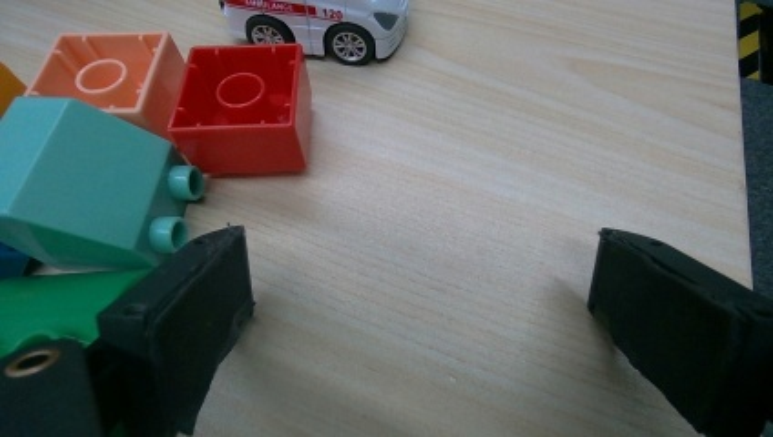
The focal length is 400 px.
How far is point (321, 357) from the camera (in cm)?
9.4
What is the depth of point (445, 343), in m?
0.096
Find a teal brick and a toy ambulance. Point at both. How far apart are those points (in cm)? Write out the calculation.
Teal brick: at (81, 182), depth ≈ 8.7 cm
Toy ambulance: at (314, 24), depth ≈ 13.0 cm
Offset in the image plane ≈ 7.1 cm
Depth offset = 13.0 - 8.7 = 4.3 cm
Total distance = sqrt(offset in the image plane^2 + depth offset^2) = sqrt(7.1^2 + 4.3^2) = 8.3 cm
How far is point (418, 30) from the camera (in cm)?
15.1
